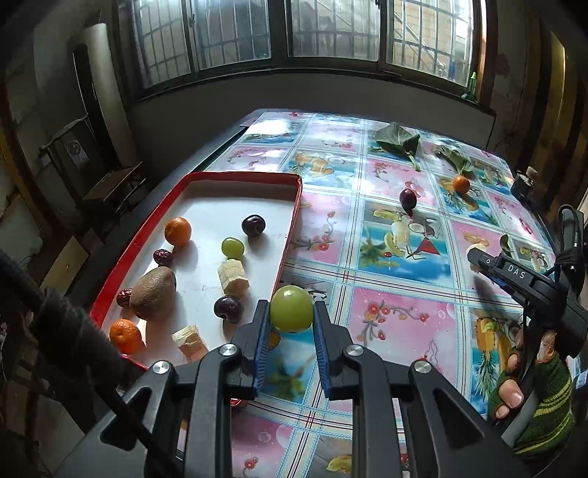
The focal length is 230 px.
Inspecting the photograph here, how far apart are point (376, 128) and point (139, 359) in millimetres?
655

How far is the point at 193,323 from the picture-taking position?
20.2 cm

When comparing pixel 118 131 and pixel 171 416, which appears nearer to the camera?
pixel 171 416

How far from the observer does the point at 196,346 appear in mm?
161

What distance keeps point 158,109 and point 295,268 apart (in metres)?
1.787

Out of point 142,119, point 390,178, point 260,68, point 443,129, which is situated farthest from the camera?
point 142,119

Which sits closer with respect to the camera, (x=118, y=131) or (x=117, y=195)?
(x=117, y=195)

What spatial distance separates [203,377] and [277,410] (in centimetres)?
12.7

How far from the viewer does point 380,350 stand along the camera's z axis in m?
0.180

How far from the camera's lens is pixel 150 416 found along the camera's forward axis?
0.042 metres

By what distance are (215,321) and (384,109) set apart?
1.344 meters

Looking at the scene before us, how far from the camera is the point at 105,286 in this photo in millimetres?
201

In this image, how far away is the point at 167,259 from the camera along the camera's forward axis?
24.3cm

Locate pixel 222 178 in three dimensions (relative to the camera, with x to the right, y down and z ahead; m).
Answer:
(-0.112, -0.113, 0.342)

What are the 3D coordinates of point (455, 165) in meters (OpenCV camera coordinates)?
(0.391, -0.199, 0.412)

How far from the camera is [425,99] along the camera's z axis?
2.989 ft

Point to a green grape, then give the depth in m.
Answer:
(291,307), 0.110 m

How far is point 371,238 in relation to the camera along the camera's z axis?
0.271 m
